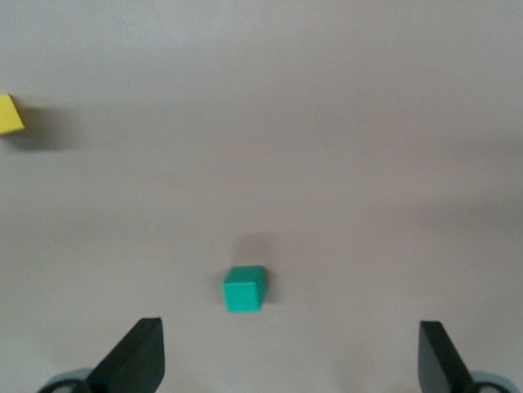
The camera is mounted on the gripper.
Which side of centre, right or left, is the only one the yellow block near (1, 110) is present in?
Left
In a horizontally flipped copy of this photo, which side would the green cube near (246, 284) be on compared with the yellow block near (1, 110), left or right?
Left
